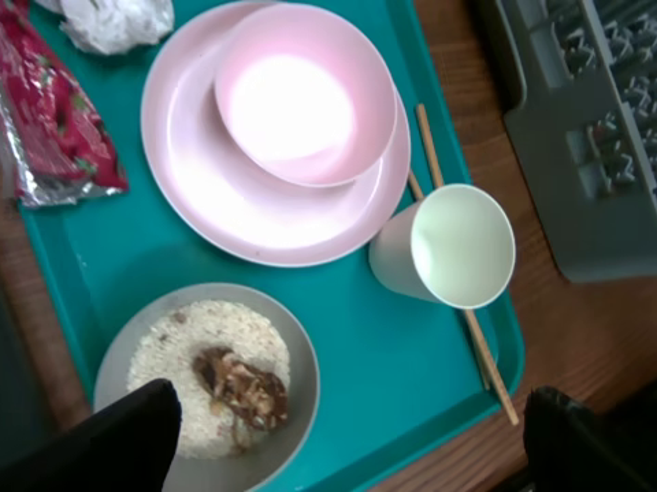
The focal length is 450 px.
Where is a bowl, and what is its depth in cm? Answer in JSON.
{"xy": [305, 88], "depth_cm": 32.5}
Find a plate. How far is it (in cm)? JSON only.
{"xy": [285, 224], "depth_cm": 31.1}
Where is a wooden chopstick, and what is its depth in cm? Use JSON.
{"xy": [485, 361], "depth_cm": 35.4}
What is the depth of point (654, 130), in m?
0.45
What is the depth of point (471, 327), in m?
0.36
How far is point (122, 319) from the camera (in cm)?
27.2
